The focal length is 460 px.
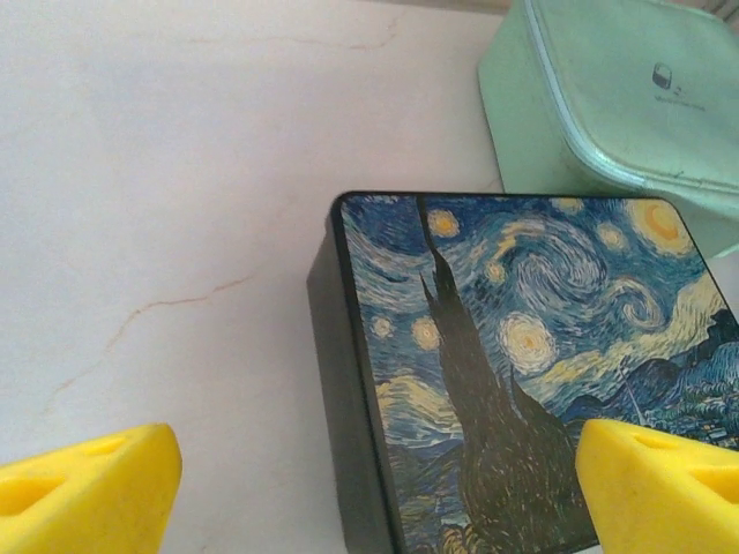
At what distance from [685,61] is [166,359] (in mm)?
473

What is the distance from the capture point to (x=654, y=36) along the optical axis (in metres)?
0.392

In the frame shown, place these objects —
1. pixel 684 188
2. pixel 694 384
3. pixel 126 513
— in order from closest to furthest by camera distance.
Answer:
pixel 126 513 < pixel 694 384 < pixel 684 188

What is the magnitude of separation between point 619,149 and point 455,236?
0.160 metres

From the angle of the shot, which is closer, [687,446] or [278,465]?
[687,446]

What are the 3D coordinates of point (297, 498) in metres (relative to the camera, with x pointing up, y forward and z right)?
(-0.119, 0.242, -0.039)

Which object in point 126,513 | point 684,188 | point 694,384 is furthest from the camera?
point 684,188

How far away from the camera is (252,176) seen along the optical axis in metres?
0.320

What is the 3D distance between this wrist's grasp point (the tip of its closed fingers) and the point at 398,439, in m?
0.096

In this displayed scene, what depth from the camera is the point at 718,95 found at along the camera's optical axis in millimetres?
383

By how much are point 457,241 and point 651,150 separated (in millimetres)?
193

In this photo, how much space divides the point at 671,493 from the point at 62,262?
295 mm

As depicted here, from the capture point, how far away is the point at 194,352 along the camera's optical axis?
0.258 metres

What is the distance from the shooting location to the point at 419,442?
0.186 m

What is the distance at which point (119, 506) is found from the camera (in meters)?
0.074

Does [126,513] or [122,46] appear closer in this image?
[126,513]

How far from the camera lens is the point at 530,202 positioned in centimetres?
26.1

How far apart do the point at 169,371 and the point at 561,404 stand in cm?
20.5

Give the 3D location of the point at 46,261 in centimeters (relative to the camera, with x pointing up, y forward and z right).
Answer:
(0.9, 25.6, -18.4)

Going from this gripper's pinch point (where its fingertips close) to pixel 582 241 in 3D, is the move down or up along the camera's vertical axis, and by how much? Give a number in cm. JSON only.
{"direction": "up", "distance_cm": 5.5}

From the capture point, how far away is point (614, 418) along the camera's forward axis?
8.59 inches

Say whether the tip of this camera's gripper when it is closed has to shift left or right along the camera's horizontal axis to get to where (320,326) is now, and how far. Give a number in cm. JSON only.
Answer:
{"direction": "left", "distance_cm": 3.0}

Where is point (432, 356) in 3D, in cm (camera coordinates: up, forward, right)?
(-3.6, 20.3, 2.8)

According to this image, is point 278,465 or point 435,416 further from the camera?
point 278,465

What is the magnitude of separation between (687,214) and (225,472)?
1.152 feet

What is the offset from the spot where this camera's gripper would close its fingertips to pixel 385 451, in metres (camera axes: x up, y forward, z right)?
(-0.035, 0.087, 0.004)

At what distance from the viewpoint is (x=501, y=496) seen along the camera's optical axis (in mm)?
187
